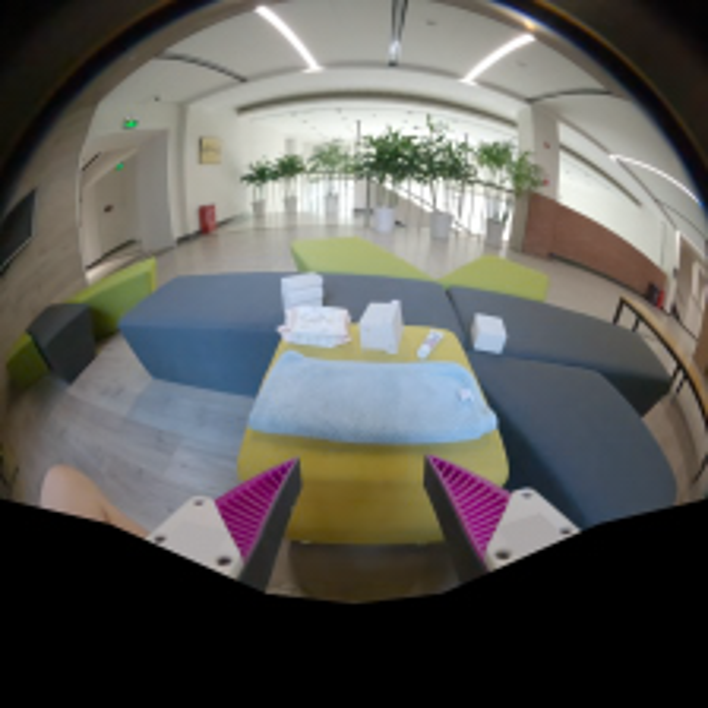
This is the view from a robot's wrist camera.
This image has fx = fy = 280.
Give the pixel coordinates of the yellow table.
(365, 488)

Along the viewing direction, how far away is pixel (235, 254) (cm)?
It's 309.2cm away.

Give a pixel on a pale blue towel, and its distance along the optical axis in cm.
(374, 393), 43.4cm

